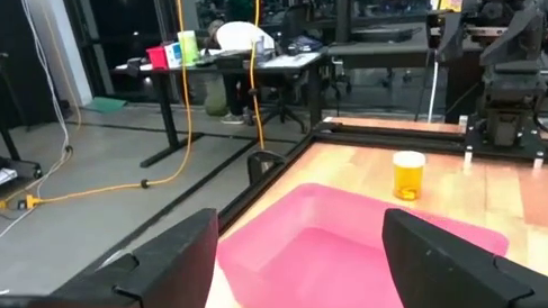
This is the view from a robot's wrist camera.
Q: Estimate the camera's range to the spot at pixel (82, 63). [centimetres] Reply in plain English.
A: The camera is separated from the spot at pixel (82, 63) by 431.3 cm.
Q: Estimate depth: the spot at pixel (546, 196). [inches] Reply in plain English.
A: The camera sees the spot at pixel (546, 196) at a depth of 21.3 in.
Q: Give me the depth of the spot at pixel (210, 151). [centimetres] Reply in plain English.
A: The distance from the camera to the spot at pixel (210, 151) is 280.2 cm.
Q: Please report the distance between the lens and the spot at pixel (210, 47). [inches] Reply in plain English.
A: The distance from the camera to the spot at pixel (210, 47) is 94.2 in.
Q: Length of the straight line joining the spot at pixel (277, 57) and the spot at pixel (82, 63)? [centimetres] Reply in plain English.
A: The Euclidean distance from the spot at pixel (277, 57) to the spot at pixel (82, 63) measures 321.5 cm.
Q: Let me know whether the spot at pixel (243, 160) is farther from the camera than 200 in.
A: no
